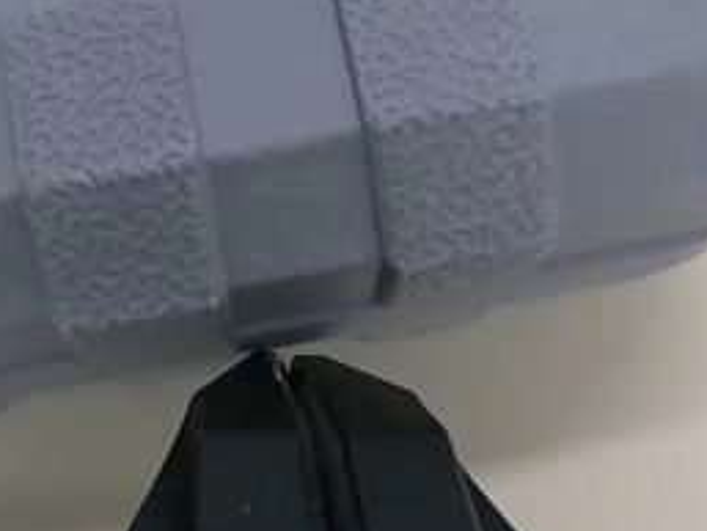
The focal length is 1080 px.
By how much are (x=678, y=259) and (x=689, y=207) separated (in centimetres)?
1.5

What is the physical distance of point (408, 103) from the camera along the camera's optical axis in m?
0.075

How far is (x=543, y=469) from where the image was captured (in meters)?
0.105

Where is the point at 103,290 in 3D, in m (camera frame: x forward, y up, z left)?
(0.074, -0.002, 0.018)

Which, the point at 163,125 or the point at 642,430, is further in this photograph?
the point at 642,430

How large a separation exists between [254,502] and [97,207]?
0.023m

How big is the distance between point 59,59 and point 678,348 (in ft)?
0.214

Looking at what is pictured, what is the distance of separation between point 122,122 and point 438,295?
0.089 ft

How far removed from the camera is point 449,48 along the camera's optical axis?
0.250 feet

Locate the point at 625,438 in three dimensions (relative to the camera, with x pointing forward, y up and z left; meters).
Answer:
(0.106, -0.017, -0.026)

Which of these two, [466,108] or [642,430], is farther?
[642,430]

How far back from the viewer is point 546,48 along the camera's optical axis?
0.077 m

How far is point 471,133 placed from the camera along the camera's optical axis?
0.250 feet

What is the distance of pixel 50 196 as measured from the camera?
0.072 meters

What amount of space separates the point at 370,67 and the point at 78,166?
2.1 cm

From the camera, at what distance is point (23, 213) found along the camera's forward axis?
0.072 m

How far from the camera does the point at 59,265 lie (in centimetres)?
7.3

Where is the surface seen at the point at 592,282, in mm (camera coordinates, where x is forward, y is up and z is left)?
(95, -1, -20)

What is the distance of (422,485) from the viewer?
0.070 metres
